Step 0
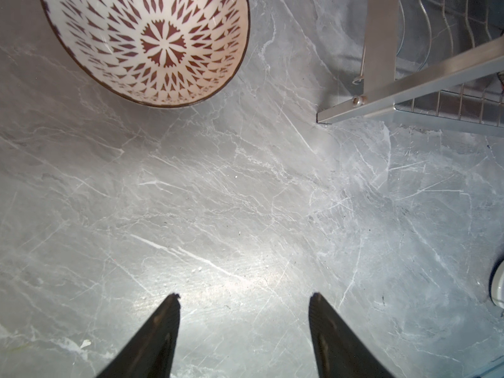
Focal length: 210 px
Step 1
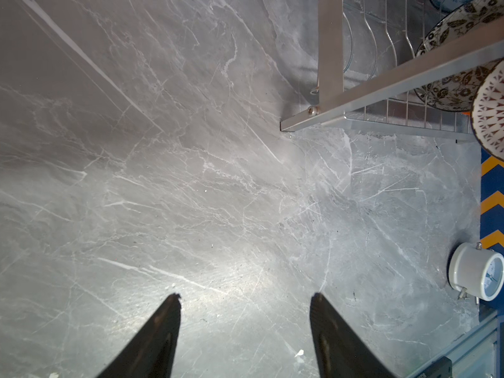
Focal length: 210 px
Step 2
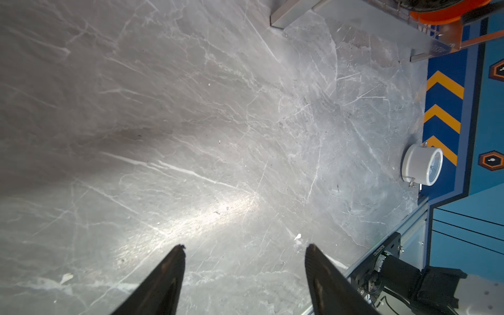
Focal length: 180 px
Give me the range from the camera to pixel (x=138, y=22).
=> Around 137 mm.
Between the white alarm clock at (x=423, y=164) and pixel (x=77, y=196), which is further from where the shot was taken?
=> The white alarm clock at (x=423, y=164).
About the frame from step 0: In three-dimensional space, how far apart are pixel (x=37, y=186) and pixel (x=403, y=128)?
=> Around 381 mm.
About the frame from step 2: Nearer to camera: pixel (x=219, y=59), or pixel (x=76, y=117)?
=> Pixel (x=76, y=117).
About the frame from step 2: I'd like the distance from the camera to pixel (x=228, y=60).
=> Around 176 mm.
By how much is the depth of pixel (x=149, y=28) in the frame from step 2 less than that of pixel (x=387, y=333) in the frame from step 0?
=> 155 mm.
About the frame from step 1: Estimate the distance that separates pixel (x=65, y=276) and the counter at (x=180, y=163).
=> Around 123 mm.
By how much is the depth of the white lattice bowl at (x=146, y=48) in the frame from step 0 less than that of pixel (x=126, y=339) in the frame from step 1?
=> 26 mm.
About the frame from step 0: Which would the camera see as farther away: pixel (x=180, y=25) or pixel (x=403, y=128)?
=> Pixel (x=403, y=128).
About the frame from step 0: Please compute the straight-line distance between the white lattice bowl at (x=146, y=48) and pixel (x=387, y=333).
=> Around 412 mm.
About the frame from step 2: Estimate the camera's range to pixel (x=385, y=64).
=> Around 331 mm.
